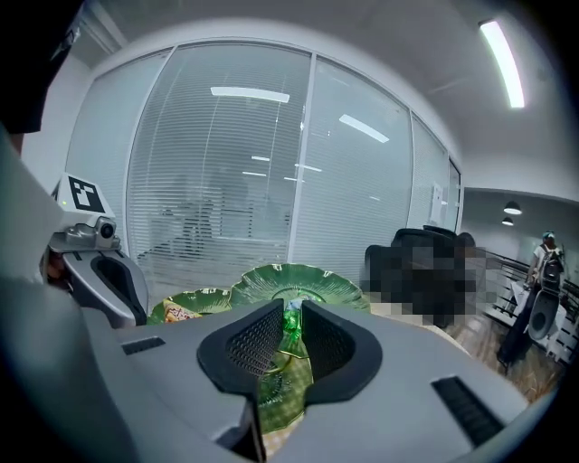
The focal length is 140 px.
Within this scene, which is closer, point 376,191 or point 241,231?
point 241,231

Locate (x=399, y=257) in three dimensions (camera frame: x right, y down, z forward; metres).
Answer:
(0.483, 0.108, 0.504)

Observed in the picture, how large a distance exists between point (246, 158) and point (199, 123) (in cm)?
37.9

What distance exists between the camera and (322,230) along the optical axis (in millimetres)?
863

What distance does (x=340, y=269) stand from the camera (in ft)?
3.15

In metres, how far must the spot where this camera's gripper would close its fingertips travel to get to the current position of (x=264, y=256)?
0.74

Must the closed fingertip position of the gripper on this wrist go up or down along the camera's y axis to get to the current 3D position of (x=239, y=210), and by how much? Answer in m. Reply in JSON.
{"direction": "up", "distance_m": 0.181}

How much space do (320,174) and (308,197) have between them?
0.536 feet

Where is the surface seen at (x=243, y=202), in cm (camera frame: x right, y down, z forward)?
(-26.1, -17.4, 73.9)

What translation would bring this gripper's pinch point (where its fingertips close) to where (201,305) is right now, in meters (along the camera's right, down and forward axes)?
(-0.174, 0.095, 0.124)

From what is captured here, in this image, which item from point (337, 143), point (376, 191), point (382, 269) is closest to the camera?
point (382, 269)

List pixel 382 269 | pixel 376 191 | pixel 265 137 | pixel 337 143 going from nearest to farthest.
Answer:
1. pixel 382 269
2. pixel 265 137
3. pixel 337 143
4. pixel 376 191

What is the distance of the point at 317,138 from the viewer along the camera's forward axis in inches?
29.30

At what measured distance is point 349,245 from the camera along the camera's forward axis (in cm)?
93.9

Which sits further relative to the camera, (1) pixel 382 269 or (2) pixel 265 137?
(2) pixel 265 137

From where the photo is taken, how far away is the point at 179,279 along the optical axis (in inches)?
28.43

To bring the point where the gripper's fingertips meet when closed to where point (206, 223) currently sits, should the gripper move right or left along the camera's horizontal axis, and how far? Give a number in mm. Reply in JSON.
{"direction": "left", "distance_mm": 469}

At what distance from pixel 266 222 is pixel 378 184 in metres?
0.88

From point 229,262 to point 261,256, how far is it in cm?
19.9

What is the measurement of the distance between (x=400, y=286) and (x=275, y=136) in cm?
104.3

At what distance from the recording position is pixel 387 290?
58.4 centimetres

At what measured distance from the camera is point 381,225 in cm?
98.5

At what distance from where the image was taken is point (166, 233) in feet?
2.15

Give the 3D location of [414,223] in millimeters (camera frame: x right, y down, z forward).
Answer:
(1273, -93, 1106)

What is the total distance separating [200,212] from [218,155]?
0.34 meters

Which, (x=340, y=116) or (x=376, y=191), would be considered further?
(x=376, y=191)

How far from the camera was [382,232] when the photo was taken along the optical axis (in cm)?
100.2
